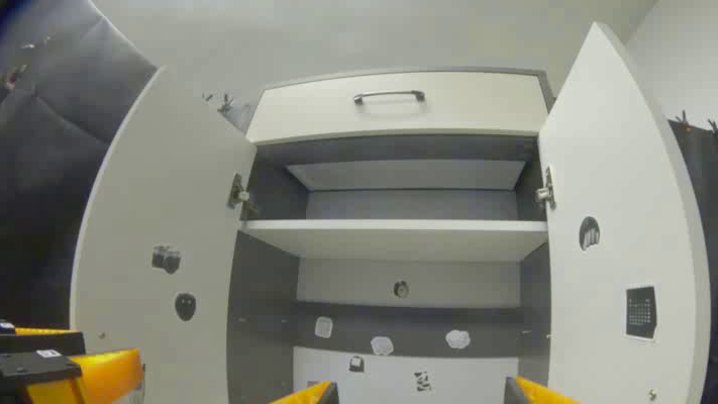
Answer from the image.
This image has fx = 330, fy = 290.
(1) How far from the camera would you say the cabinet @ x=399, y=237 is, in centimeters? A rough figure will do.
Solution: 49 cm
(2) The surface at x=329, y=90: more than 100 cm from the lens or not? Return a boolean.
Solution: False
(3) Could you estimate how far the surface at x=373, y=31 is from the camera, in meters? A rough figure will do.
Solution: 1.69 m
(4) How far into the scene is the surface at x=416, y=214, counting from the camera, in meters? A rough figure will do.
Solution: 0.71 m
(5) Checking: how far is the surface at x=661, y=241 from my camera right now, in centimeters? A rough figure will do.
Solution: 14 cm
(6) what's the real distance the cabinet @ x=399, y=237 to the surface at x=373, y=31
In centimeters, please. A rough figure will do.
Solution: 172 cm
